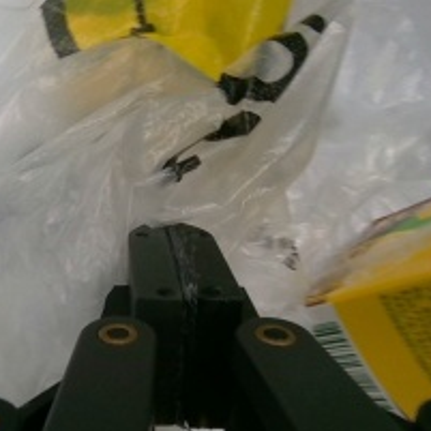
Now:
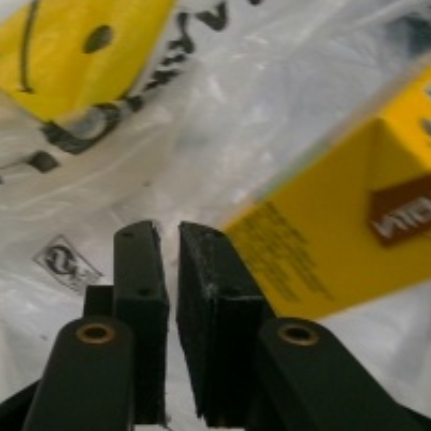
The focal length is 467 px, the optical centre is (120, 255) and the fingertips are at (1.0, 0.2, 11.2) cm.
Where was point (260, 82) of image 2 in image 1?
[412, 45]
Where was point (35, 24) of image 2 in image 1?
out of view
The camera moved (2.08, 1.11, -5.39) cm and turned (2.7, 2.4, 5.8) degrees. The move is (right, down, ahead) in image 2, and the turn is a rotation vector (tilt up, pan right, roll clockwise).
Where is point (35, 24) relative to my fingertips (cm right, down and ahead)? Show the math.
In image 1: out of view, so can't triangulate
Depth ≈ 15.8 cm
Right of the camera = (x - centre x) × depth / focal length = (35 - 120) × 15.8 / 467 = -2.9 cm
Down from the camera = (y - centre y) × depth / focal length = (24 - 255) × 15.8 / 467 = -7.8 cm
From the fingertips = (right, down, depth) - fingertips = (-2.9, -7.8, 15.8) - (1.0, 0.2, 11.2) = (-3.9, -8.0, 4.6) cm
If I closed now, would that point be between the fingertips? no
